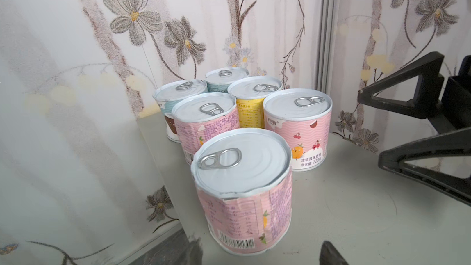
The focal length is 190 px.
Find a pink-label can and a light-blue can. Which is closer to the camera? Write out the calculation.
Pink-label can: at (296, 110), depth ≈ 20.4 cm
Light-blue can: at (219, 78), depth ≈ 30.9 cm
Comparison: 20.4 < 30.9
Answer: pink-label can
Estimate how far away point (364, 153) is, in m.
0.229
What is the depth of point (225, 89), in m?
0.289
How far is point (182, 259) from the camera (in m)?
0.076
